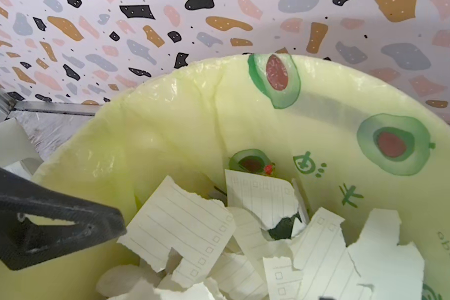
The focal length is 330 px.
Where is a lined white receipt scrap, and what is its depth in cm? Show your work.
Pixel: (187, 223)
Edges: (143, 205), (218, 257)
Size in pixels = √((218 - 143)² + (257 - 205)²) = 91 px
True size ≈ 6.9 cm
Depth = focal length · true size / size in pixels = 330 · 6.9 / 91 = 25.0 cm
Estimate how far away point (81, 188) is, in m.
0.229
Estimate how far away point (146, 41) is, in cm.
54.6
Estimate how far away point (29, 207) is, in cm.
13.8
